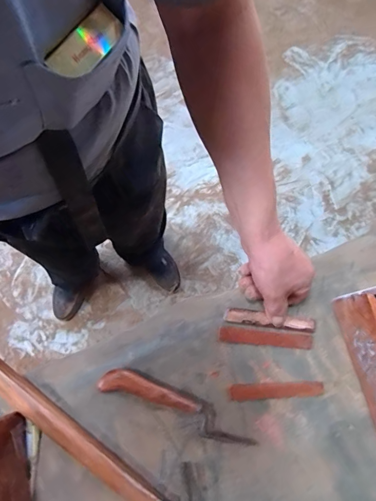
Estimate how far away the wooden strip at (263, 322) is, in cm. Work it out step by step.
Endpoints: (224, 314), (315, 325)
True size ~ 11.7 cm
Size in pixels = sqrt((315 - 224)**2 + (325 - 314)**2) = 92 px
Focal length ~ 360 px
Depth = focal length * true size / size in pixels = 360 * 11.7 / 92 = 45.8 cm
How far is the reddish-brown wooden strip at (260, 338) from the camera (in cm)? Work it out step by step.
Endpoints: (219, 332), (312, 340)
True size ~ 12.0 cm
Size in pixels = sqrt((312 - 219)**2 + (340 - 332)**2) = 93 px
Depth = focal length * true size / size in pixels = 360 * 12.0 / 93 = 46.5 cm
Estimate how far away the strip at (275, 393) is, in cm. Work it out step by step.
Endpoints: (228, 393), (323, 387)
True size ~ 11.9 cm
Size in pixels = sqrt((323 - 228)**2 + (393 - 387)**2) = 95 px
Depth = focal length * true size / size in pixels = 360 * 11.9 / 95 = 45.1 cm
